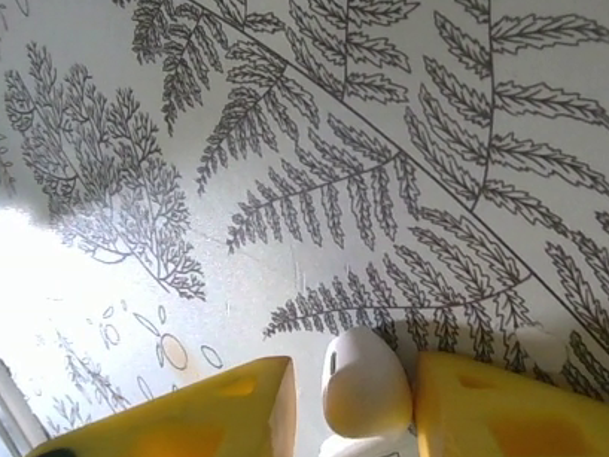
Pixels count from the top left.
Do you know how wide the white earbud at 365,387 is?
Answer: 13 mm
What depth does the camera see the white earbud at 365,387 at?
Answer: 88 mm
